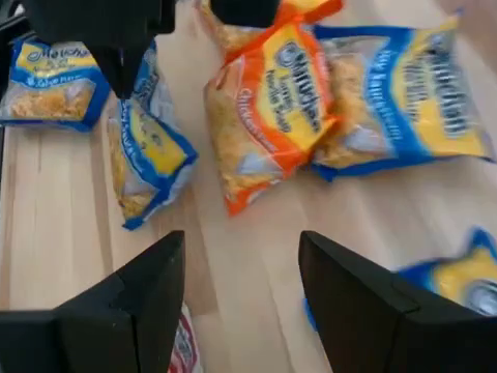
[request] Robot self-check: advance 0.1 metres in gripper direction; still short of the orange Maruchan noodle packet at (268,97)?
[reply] yes
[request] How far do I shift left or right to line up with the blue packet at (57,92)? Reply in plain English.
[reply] 0.185 metres to the left, more or less.
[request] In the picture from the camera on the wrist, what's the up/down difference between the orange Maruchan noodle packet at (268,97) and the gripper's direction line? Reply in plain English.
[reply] A correction of 0.029 metres up.
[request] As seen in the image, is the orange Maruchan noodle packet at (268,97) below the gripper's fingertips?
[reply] No.
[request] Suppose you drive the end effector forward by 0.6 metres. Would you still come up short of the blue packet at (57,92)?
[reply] no
